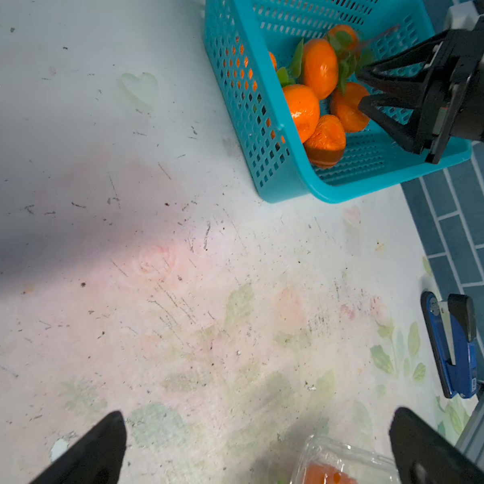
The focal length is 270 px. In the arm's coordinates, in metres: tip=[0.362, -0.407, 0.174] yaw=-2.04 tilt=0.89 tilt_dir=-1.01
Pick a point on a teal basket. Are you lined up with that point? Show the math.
Teal basket: at (249, 29)
Going straight down, the gripper lands at: (157, 367)
Gap right in the image ~ 0.022 m
Gap up in the image ~ 0.233 m
Image right, in the arm's axes = (cos(yaw), sin(yaw)) = (cos(-2.04), sin(-2.04)) = (-0.452, -0.892)
Image up, in the arm's axes = (-sin(yaw), cos(yaw)) = (0.892, -0.452)
Move = gap right * image right + gap up * image up = 0.022 * (-0.452, -0.892) + 0.233 * (0.892, -0.452) = (0.198, -0.125) m
Target = tip + move = (0.362, -0.407) + (0.198, -0.125) = (0.560, -0.532) m
Distance to move = sqrt(0.198**2 + (-0.125)**2) = 0.234 m
Lined up (within 0.02 m)? 0.234 >= 0.02, so no
